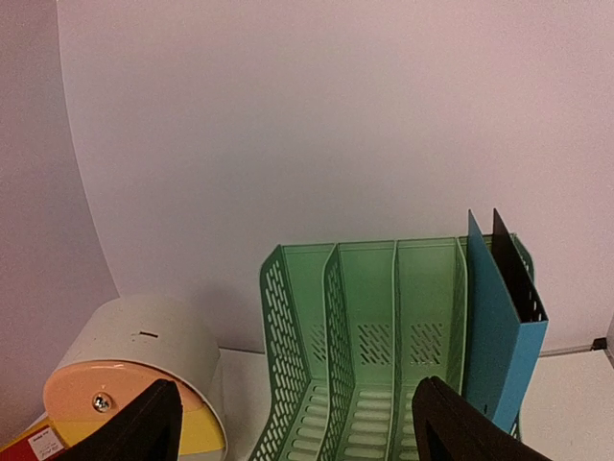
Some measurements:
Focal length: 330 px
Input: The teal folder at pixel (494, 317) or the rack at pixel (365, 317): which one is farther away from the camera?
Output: The rack is further.
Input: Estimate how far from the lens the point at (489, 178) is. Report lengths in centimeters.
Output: Roughly 43.6 centimeters.
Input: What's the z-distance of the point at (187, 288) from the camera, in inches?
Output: It's 27.3 inches away.
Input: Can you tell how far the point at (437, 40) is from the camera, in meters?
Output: Estimated at 0.388 meters.
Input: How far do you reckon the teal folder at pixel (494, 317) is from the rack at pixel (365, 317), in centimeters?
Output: Somewhere around 25.5 centimeters.
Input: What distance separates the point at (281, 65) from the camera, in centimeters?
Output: Approximately 46.8 centimeters.
